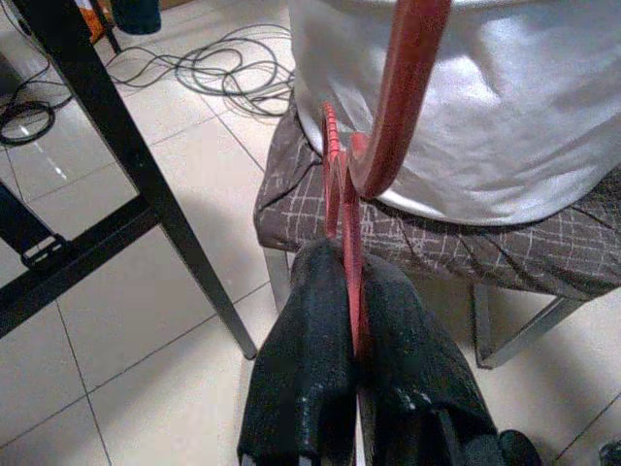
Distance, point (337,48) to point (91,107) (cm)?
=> 19.9
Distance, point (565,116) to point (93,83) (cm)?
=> 33.6
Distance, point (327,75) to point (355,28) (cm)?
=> 7.4
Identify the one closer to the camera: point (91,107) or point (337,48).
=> point (91,107)
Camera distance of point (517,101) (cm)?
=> 27.1
